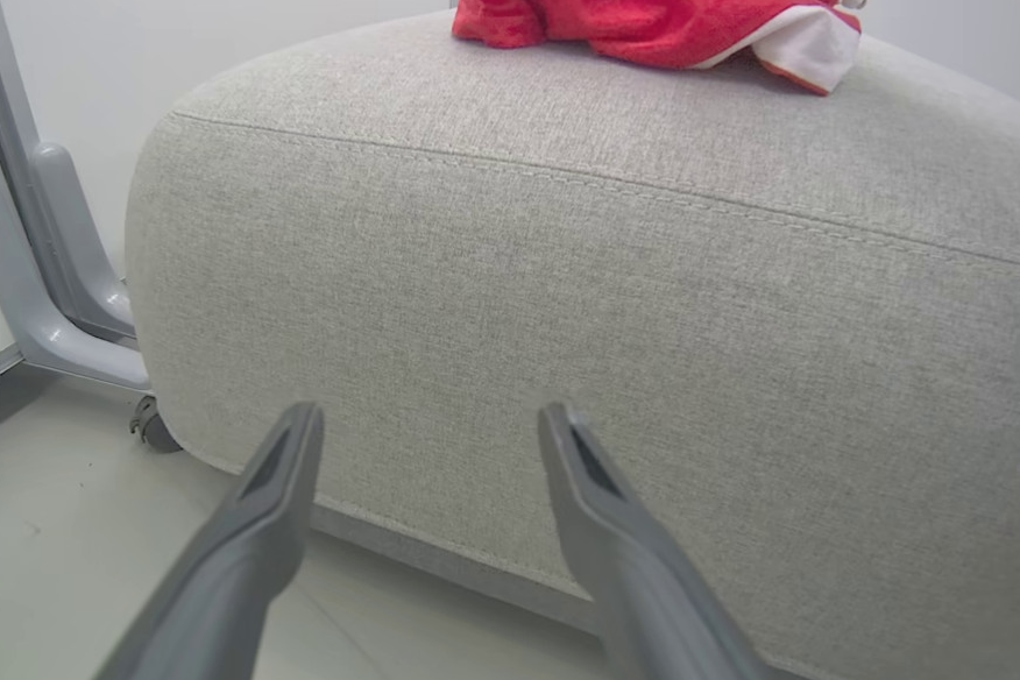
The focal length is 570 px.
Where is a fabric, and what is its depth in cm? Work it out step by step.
Location: (667, 22)
Edge pixels: (458, 36), (857, 36)
Apparent span = 857 − 458 = 399 px
Actual span ≈ 19.0 cm
Depth = focal length × actual span ÷ apparent span = 570 × 19.0 ÷ 399 = 27.1 cm
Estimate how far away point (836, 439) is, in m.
0.21
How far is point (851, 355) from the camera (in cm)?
20.4
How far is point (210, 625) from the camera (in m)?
0.07
